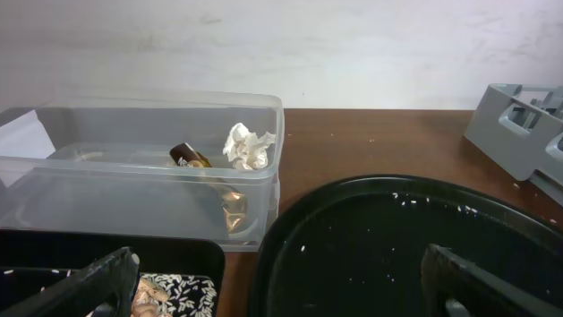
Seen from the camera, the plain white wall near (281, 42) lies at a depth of 56 cm.
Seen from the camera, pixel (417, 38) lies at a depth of 59 cm.
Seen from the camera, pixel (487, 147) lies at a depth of 51 cm.
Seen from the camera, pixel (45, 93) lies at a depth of 56 cm.
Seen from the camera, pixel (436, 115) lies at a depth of 65 cm.
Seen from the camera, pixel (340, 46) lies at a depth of 58 cm.
